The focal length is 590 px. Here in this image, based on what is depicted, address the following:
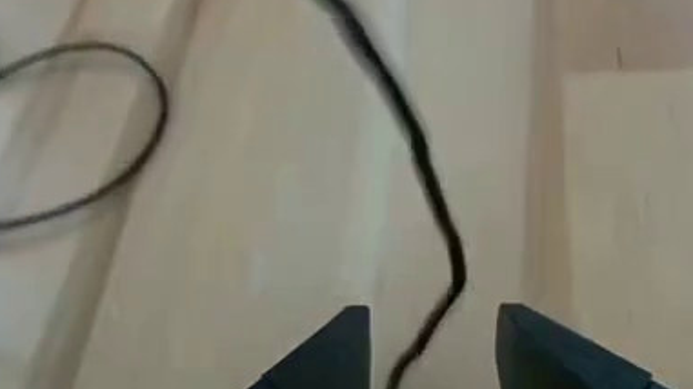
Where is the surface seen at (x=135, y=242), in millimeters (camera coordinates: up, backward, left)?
(-13, -162, 58)

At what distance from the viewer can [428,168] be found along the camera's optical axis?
0.153 m

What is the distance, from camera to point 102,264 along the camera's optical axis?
160mm

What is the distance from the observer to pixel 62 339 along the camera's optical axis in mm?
150

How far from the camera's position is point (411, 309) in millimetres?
133

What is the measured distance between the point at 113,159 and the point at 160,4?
6.9cm

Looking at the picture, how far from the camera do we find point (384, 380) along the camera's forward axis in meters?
0.125

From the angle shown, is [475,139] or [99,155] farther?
[99,155]

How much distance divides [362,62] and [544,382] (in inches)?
4.86

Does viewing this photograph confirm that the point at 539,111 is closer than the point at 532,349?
No

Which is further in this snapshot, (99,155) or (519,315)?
(99,155)

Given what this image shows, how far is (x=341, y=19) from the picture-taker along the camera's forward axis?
19.3 cm

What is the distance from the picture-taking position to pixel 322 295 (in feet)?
0.459

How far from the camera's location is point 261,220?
0.156 meters

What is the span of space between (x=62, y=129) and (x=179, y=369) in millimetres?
99

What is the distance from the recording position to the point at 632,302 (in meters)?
0.122

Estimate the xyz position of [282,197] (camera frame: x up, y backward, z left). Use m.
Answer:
(-0.001, -0.159, 0.017)

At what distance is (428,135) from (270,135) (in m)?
0.046

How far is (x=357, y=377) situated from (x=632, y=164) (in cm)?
9.3

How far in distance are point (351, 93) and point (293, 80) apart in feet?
0.066

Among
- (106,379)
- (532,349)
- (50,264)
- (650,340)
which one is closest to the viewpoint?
(532,349)

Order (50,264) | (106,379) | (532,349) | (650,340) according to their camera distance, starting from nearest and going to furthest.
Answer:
(532,349) < (650,340) < (106,379) < (50,264)

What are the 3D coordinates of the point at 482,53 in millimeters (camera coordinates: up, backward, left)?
(40, -171, -39)
